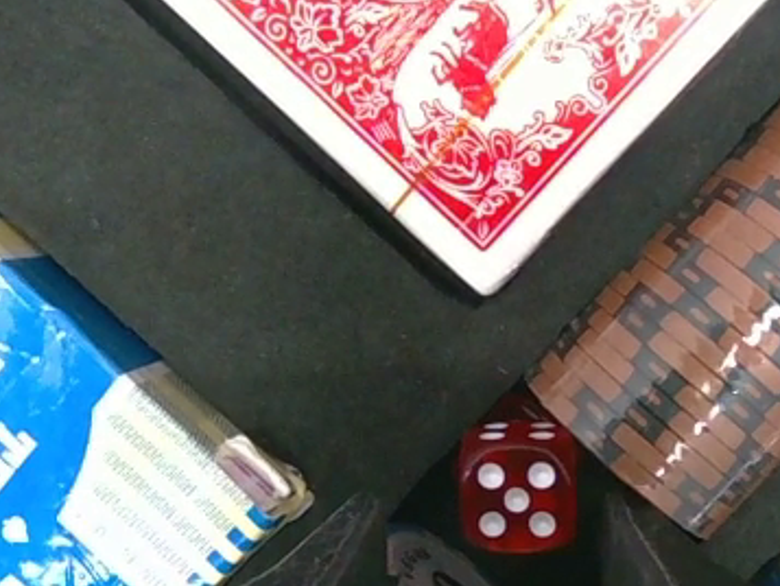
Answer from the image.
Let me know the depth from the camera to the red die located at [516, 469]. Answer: 14.3 cm
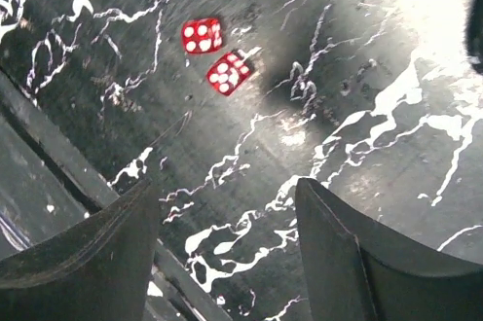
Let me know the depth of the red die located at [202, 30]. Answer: 23.2 cm
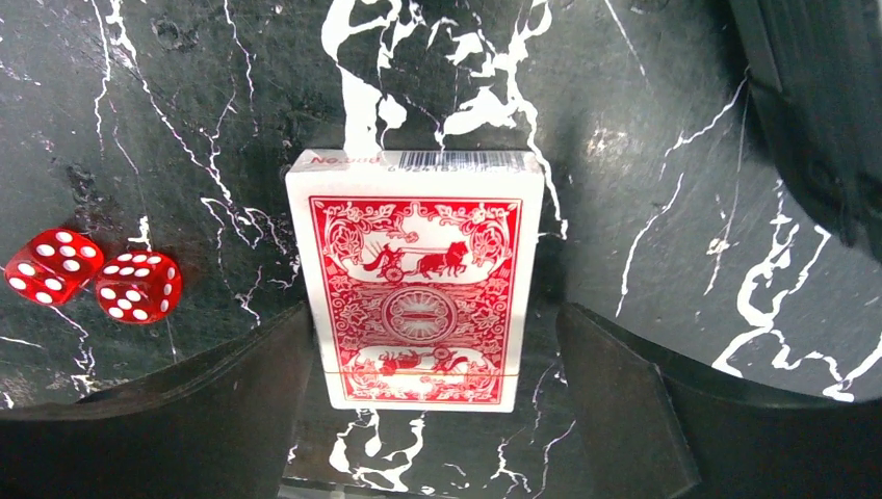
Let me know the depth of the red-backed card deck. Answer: 11.5 cm
